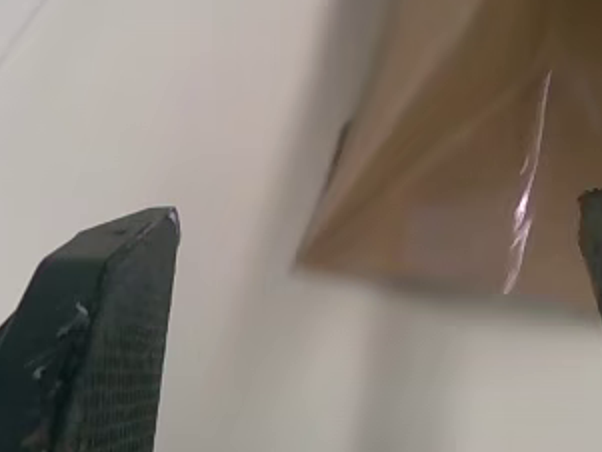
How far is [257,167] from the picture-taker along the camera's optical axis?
0.23 m

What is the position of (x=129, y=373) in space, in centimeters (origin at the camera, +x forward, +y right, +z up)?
(7.9, -1.7, -1.4)

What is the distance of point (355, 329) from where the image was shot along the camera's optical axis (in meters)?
0.20

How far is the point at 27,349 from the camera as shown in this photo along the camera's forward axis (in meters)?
0.07

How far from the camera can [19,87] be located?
0.26 metres

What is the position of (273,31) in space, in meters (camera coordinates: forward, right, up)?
(0.259, -0.009, 0.065)

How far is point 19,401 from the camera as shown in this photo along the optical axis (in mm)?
64

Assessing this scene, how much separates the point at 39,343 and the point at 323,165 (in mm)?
162

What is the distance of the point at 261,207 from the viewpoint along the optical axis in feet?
0.72

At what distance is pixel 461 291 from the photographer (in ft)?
0.66

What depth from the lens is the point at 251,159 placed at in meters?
0.23

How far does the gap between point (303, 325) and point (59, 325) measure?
0.13 meters

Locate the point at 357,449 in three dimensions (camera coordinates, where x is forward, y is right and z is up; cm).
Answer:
(18.6, 1.3, -5.1)

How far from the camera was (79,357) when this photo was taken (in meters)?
0.07

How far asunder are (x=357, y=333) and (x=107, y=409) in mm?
131
